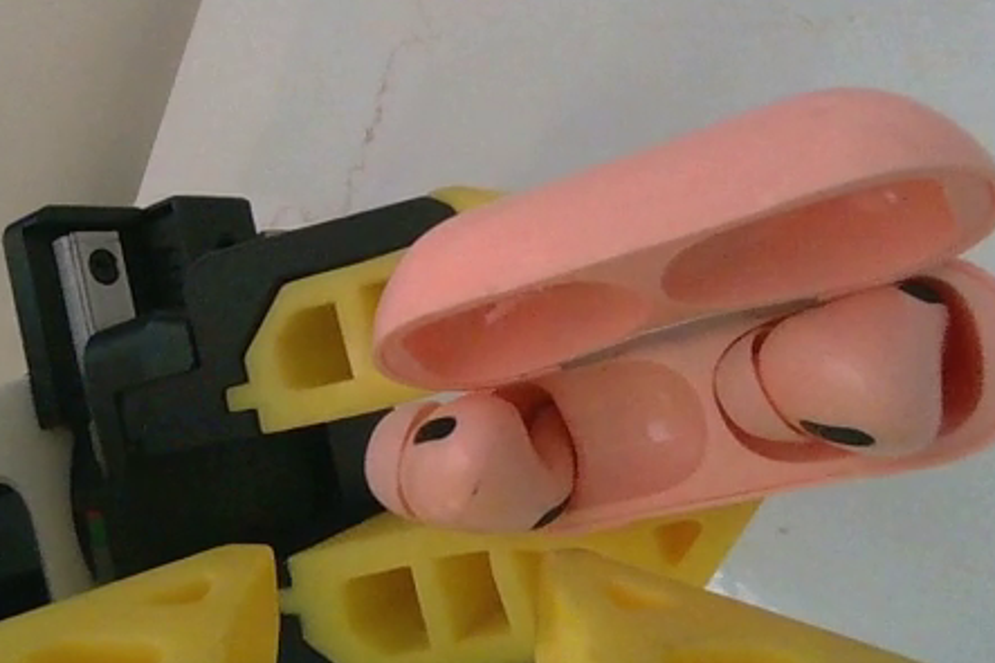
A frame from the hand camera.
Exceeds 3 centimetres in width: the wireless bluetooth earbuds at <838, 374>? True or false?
False.
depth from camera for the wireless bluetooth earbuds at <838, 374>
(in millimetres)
79 millimetres.
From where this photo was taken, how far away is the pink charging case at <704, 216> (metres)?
0.074 metres.
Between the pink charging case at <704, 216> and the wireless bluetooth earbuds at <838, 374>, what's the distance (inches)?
0.8 inches.
